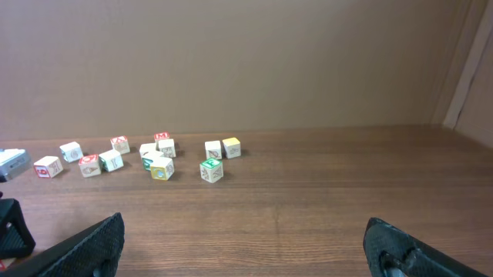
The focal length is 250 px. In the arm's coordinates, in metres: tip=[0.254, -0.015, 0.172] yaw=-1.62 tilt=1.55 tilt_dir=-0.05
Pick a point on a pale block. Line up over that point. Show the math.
Pale block: pixel (211, 166)
Going straight down, the gripper lands: below the image
Error right in the image ~ -0.062 m
Error up in the image ~ 0.297 m
Image right, in the arm's axes = (cos(yaw), sin(yaw)) = (cos(-1.62), sin(-1.62)) = (-0.049, -0.999)
Image up, in the arm's axes = (-sin(yaw), cos(yaw)) = (0.999, -0.049)
Move = error right * image right + error up * image up = -0.062 * (-0.049, -0.999) + 0.297 * (0.999, -0.049) = (0.300, 0.047) m
New position = tip + move = (0.254, -0.015) + (0.300, 0.047) = (0.554, 0.032) m
Length of the move = sqrt(0.300**2 + 0.047**2) = 0.304 m
Lined up before moving (within 0.02 m)? 0.304 >= 0.02, so no
